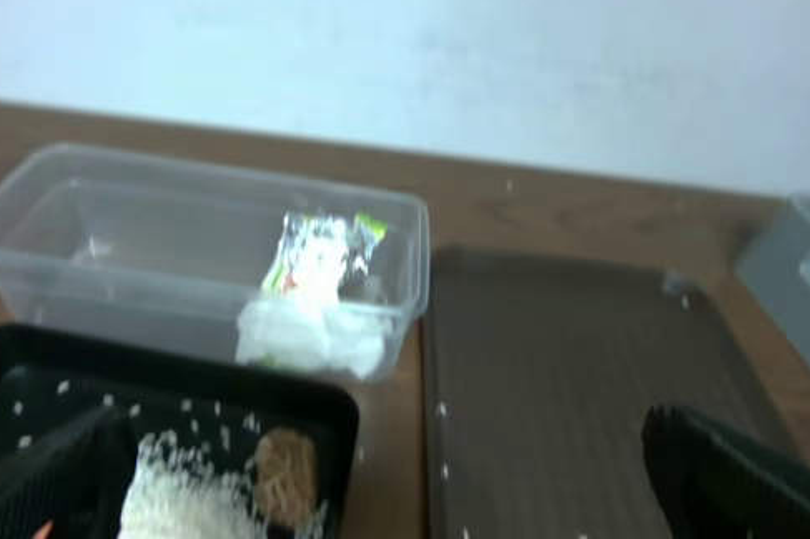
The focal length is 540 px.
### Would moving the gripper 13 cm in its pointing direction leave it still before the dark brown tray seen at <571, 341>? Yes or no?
Yes.

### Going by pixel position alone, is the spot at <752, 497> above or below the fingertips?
Below.

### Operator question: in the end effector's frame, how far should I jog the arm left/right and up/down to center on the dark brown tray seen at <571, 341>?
Right by 16.3 cm, down by 22.6 cm.

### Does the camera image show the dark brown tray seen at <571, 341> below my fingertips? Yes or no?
No.

